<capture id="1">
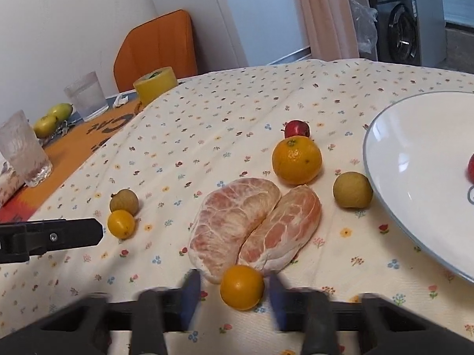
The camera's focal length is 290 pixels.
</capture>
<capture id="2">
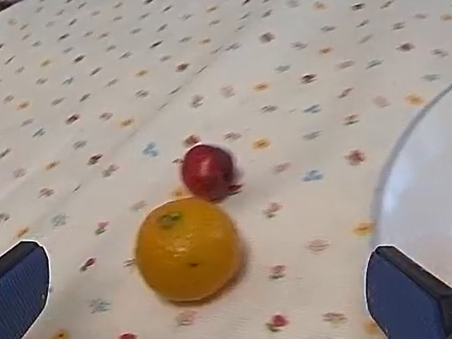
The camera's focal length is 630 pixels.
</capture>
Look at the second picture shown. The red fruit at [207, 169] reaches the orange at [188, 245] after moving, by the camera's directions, 0.7cm left, 2.2cm down and 5.0cm back.
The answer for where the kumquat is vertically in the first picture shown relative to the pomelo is down.
